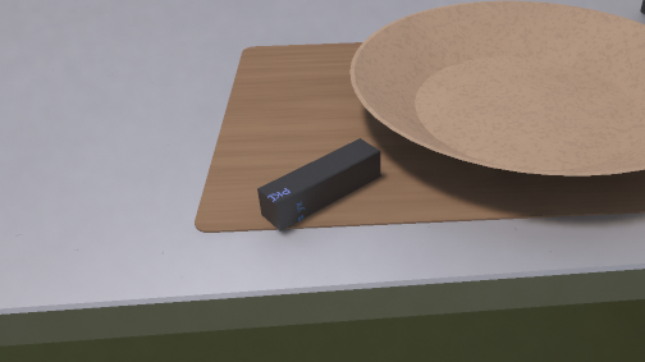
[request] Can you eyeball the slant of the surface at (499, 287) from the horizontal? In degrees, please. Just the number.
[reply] 90
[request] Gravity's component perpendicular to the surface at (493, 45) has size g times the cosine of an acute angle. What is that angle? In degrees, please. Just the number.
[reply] 35
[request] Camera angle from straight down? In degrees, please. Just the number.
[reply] 53
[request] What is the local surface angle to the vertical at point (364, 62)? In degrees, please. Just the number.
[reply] 55
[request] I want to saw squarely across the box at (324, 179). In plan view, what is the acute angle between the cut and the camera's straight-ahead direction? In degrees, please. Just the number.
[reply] 38
